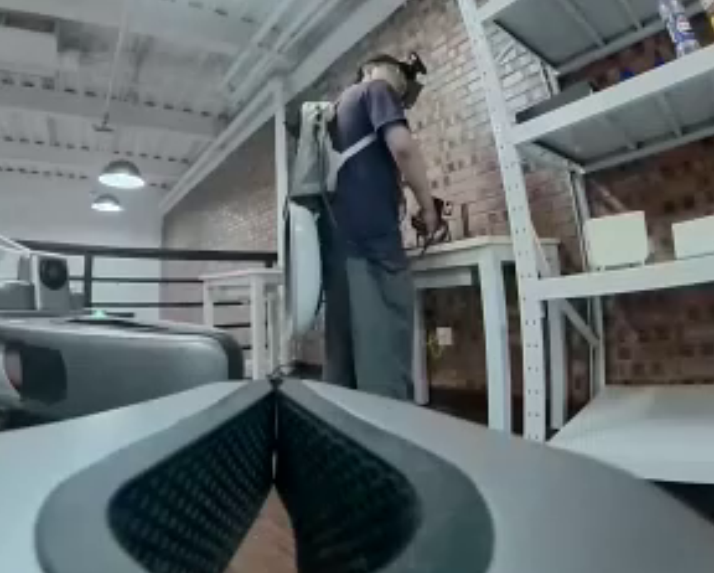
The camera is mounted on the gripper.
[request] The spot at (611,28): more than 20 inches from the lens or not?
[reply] yes
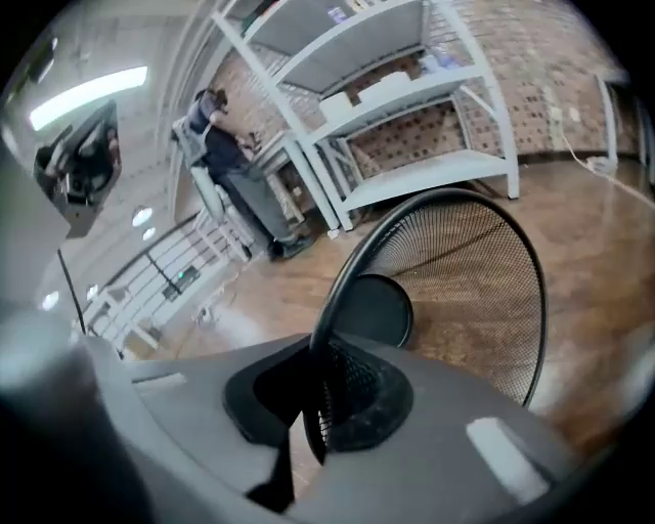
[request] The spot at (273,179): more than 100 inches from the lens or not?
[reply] no
